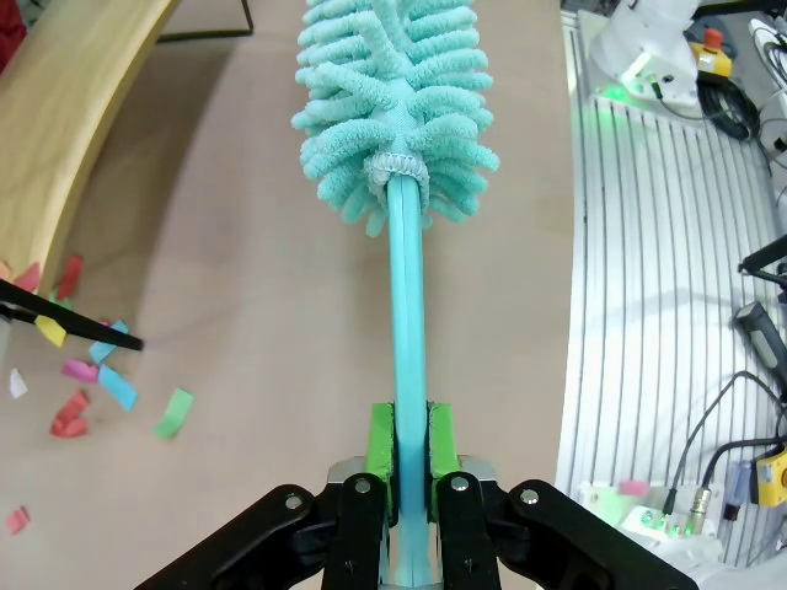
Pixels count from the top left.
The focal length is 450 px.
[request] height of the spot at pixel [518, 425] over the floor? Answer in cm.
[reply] about 0.0 cm
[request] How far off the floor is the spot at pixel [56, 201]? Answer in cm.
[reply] about 16.1 cm
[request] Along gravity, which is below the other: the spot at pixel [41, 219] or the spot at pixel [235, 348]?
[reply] the spot at pixel [235, 348]
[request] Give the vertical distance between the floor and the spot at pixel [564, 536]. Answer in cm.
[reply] about 28.9 cm
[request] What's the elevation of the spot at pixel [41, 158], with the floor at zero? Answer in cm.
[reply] about 16.1 cm
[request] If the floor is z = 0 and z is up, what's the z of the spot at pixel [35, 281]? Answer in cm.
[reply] about 16.1 cm
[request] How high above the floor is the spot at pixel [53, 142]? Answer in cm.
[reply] about 16.1 cm
